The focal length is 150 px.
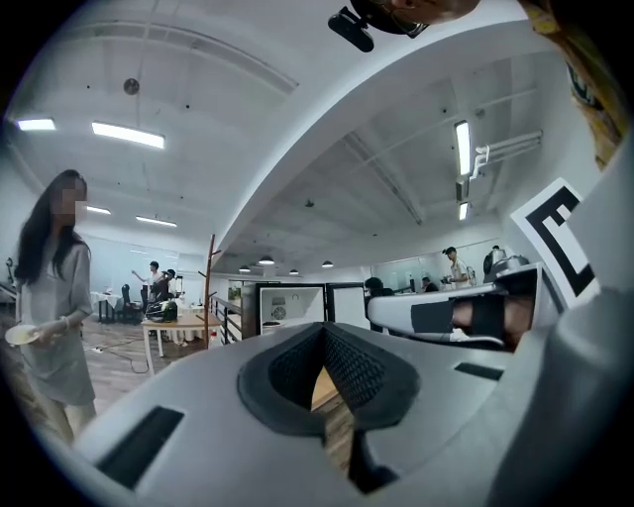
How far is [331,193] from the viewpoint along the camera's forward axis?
3433mm

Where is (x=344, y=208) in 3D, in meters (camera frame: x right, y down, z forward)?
(0.722, -1.228, 4.075)

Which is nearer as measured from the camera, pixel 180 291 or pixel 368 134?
pixel 368 134

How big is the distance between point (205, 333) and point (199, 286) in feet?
12.650

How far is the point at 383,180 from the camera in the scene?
284.7 cm

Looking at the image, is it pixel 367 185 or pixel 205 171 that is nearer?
pixel 205 171

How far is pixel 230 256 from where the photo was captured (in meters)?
5.417

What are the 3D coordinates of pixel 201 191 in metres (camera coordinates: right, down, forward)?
(-2.717, -1.407, 2.815)

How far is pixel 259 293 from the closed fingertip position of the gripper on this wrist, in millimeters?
605

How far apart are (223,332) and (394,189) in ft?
14.774

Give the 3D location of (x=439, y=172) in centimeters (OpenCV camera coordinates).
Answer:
(262.6, -172.8, 250.0)

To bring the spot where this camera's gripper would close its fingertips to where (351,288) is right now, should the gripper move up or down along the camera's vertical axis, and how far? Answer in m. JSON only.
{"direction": "down", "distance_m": 0.193}

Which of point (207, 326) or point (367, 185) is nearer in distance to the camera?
point (207, 326)

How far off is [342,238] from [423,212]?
307.2 cm

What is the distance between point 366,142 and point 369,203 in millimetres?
2015

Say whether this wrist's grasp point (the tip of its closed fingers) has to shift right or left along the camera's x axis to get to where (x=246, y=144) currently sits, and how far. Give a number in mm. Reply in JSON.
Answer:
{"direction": "left", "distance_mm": 1196}

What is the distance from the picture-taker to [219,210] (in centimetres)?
359.5

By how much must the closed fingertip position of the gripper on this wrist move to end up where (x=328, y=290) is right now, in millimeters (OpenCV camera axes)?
(49, 170, 734)

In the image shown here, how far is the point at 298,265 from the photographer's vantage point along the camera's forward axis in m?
6.637

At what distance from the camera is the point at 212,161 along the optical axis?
218.5 cm

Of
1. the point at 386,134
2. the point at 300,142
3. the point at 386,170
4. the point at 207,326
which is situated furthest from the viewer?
the point at 386,170

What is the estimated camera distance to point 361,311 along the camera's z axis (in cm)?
99.7

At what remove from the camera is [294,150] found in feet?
3.032

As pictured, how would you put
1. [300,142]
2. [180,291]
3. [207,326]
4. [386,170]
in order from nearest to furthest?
1. [300,142]
2. [207,326]
3. [386,170]
4. [180,291]

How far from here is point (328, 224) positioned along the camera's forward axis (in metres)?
4.816

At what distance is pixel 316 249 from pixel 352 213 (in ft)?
8.400

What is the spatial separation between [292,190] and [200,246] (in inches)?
136.00
